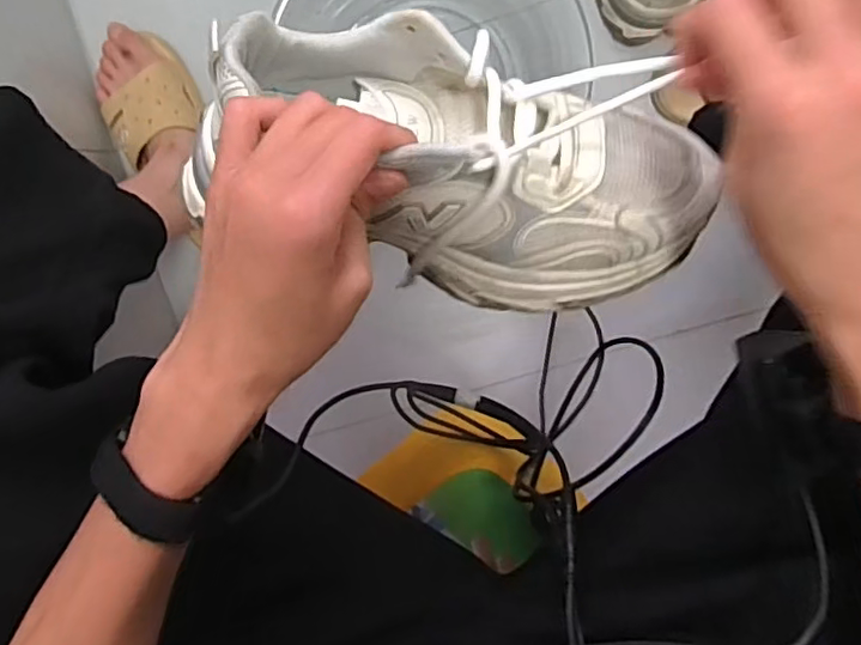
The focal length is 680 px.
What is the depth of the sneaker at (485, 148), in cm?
34.6
